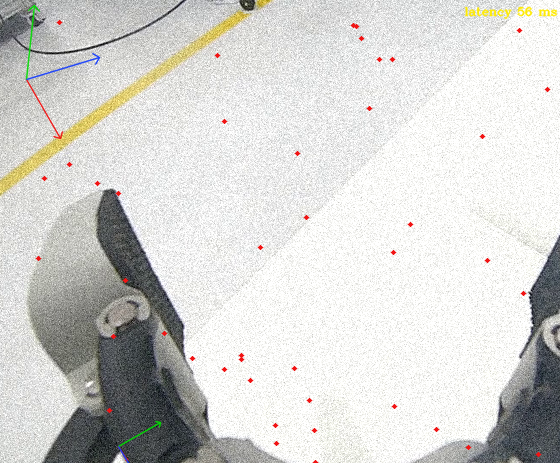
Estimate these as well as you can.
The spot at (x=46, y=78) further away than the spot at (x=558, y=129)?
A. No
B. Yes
B
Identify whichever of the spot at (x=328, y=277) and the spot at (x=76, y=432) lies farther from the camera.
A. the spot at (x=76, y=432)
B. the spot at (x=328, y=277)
B
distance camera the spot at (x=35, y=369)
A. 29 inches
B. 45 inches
B
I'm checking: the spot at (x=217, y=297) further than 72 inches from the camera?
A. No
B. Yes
A
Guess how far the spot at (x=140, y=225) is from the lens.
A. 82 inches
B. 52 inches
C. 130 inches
B
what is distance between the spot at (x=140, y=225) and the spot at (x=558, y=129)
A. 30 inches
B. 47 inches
B
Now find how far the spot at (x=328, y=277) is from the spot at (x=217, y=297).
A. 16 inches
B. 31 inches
B
